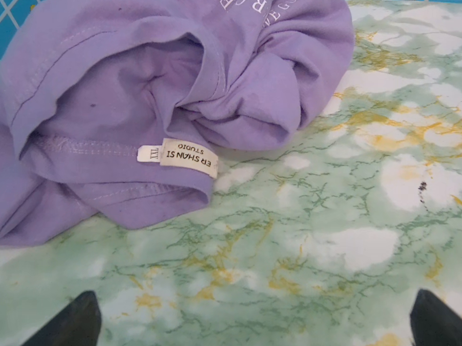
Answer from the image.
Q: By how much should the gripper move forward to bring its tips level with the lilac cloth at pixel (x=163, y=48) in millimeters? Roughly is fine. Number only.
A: 136
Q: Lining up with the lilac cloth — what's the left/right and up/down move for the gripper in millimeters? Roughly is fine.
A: left 52, then up 40
